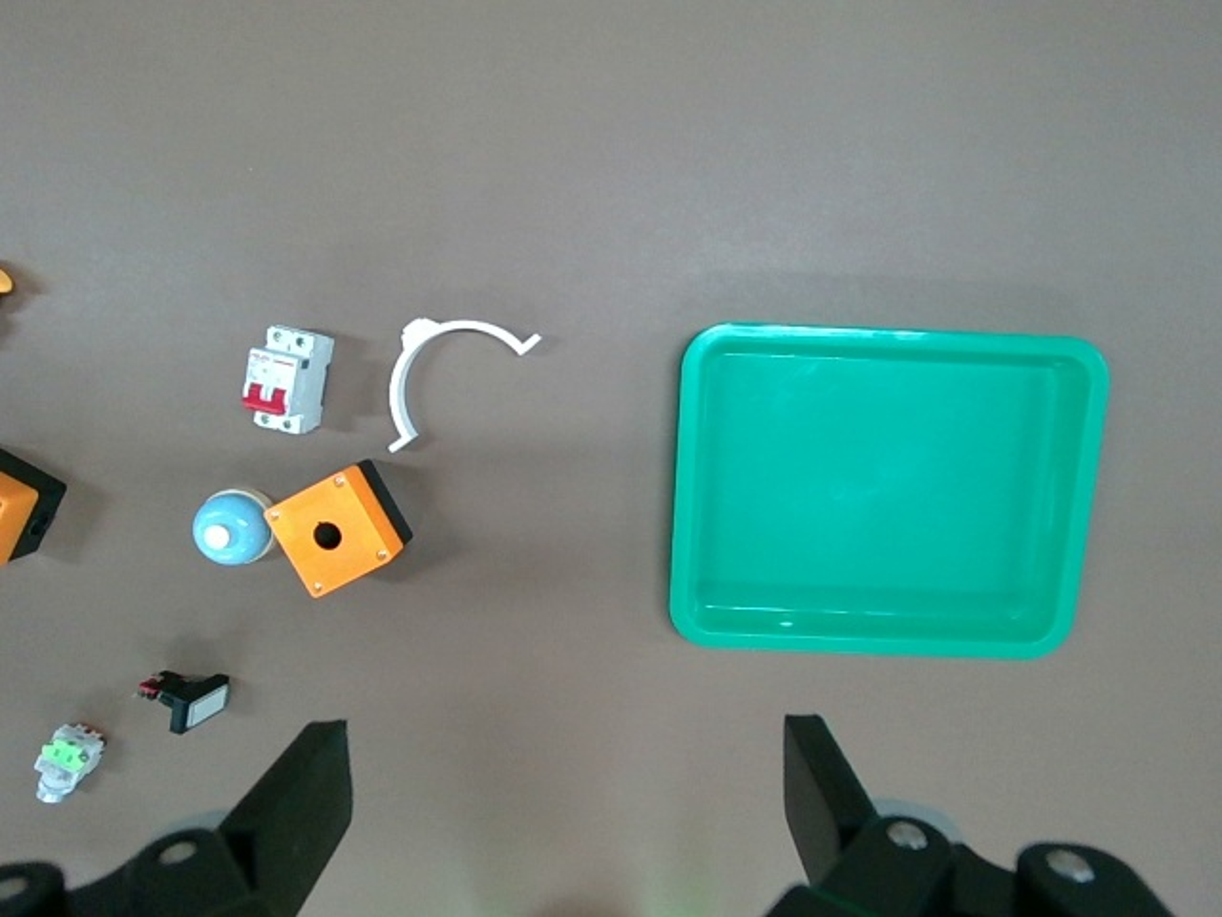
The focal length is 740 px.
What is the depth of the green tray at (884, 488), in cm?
58.3
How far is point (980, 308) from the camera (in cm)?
58.3
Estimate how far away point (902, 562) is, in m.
0.62
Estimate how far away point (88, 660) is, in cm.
65.0
